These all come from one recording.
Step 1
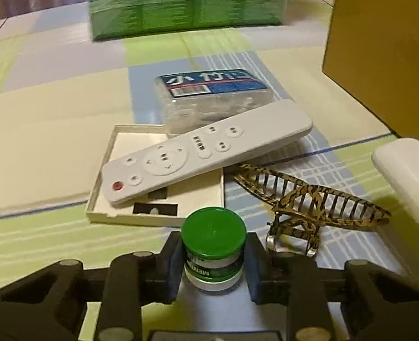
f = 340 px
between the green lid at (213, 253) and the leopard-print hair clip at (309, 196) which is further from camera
the leopard-print hair clip

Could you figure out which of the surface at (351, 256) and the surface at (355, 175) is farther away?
the surface at (355, 175)

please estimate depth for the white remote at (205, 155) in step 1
213 mm

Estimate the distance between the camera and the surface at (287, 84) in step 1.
324 mm

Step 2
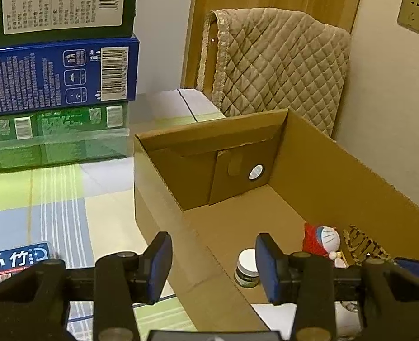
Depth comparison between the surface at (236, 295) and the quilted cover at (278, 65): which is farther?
the quilted cover at (278, 65)

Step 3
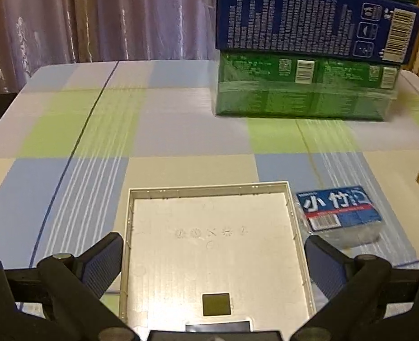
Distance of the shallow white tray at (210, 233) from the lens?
161 mm

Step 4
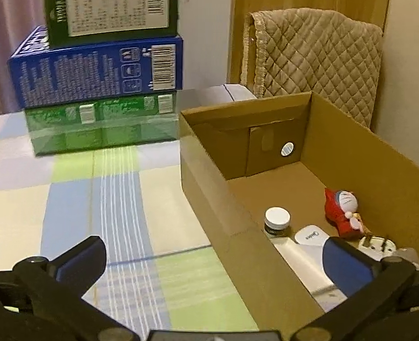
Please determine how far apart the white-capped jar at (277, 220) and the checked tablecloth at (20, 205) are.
369 mm

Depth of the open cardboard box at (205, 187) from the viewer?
374 mm

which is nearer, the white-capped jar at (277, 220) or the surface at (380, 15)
the white-capped jar at (277, 220)

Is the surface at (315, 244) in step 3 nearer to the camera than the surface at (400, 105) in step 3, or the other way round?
the surface at (315, 244) in step 3

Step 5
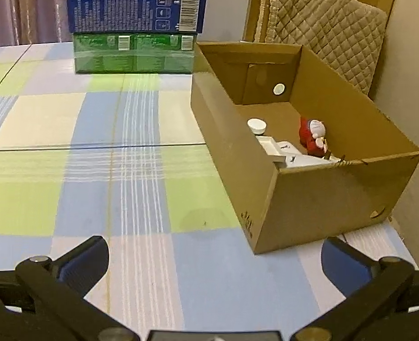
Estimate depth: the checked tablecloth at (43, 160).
469 mm

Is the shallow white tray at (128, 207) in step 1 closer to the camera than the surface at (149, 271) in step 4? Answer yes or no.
yes

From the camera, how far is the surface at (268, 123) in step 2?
416 mm

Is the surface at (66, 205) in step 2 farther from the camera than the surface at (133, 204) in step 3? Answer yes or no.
yes

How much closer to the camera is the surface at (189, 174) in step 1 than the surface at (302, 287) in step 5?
148 mm

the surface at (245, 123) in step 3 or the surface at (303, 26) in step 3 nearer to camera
the surface at (303, 26) in step 3

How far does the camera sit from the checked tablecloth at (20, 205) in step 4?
449 mm

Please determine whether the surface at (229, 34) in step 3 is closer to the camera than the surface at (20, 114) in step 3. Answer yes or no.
yes

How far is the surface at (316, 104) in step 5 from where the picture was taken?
580 mm

